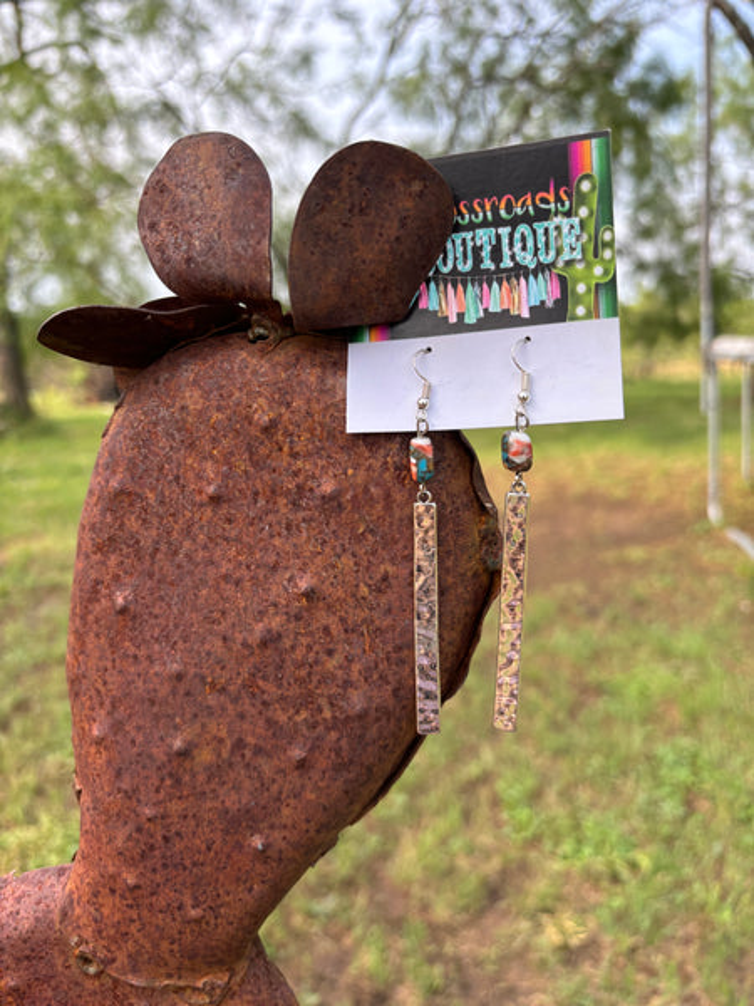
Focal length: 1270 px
Seen from the camera, the white earring card near (508, 300) lies at a depth of 35.1 cm.
Regardless of how they appear in the image, the bigger of the silver hammered bar earring near (513, 557) and the silver ear wire hook near (523, 386) is the silver hammered bar earring.
